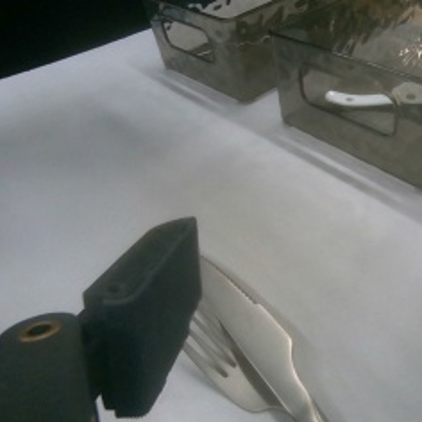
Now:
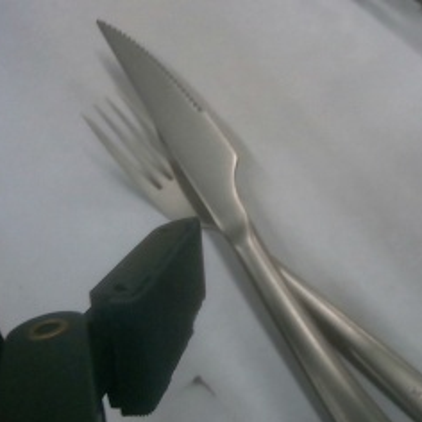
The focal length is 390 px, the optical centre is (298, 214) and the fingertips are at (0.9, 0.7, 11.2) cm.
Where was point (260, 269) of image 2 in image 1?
out of view
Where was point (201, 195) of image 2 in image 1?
[265, 380]
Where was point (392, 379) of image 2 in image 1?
out of view
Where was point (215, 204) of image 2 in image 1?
[279, 387]
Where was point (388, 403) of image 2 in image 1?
out of view
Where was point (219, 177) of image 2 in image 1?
[279, 362]
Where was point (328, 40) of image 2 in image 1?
[346, 225]
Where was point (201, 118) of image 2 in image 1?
[257, 310]
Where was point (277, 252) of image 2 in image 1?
out of view
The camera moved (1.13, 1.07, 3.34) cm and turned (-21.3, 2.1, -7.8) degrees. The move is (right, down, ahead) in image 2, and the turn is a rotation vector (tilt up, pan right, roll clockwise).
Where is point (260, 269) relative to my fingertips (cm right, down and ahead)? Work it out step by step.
Same point in image 1: out of view, so can't triangulate
Depth ≈ 14.5 cm
Right of the camera = (x - centre x) × depth / focal length = (260 - 298) × 14.5 / 390 = -1.4 cm
Down from the camera = (y - centre y) × depth / focal length = (269 - 214) × 14.5 / 390 = 2.0 cm
From the fingertips = (right, down, depth) - fingertips = (-1.4, 2.0, 14.5) - (0.9, 0.7, 11.2) = (-2.3, 1.3, 3.3) cm
Between the fingers? no
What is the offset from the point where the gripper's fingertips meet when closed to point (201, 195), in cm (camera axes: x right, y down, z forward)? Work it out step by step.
Same point in image 1: (265, 380)
Lens distortion: small
Without the rotation = (265, 380) rotated by (21.3, -2.1, 7.8) degrees = (242, 220)
Parallax in x = 242 - 201 = 41 px
Pixels from centre = 242 - 298 = -56 px
Depth = (focal length × move right - pixels from centre × move ahead) / parallax = (390 × 1.13 - (-56) × 3.34) / 41 = (440.7 - (-187.04)) / 41 = 627.74 / 41 = 15.3 cm
Right of the camera = (x - centre x) × depth / focal length = (201 - 298) × 15.3 / 390 = -3.8 cm
Down from the camera = (y - centre y) × depth / focal length = (195 - 214) × 15.3 / 390 = -0.7 cm
From the fingertips = (right, down, depth) - fingertips = (-3.8, -0.7, 15.3) - (0.9, 0.7, 11.2) = (-4.7, -1.4, 4.1) cm
Between the fingers? no
